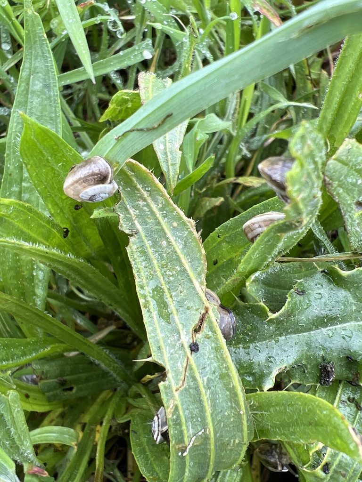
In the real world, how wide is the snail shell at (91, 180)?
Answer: 1.3 cm.
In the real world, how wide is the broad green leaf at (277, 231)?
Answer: 1.4 cm.
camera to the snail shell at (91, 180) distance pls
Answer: 15.7 cm.
